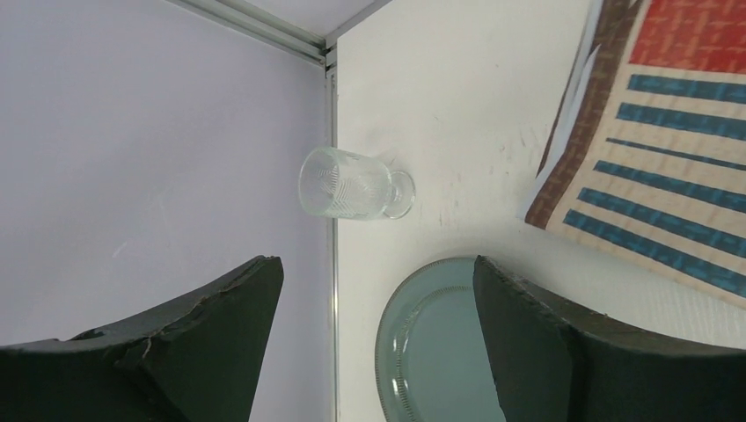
**If this photo were mirrored left to right, would the part of the placemat @ (651, 150) end up on the left half?**
Yes.

**Sweeping your eyes across from the right edge, would the placemat @ (651, 150) be seen after or before the midpoint?**
Before.

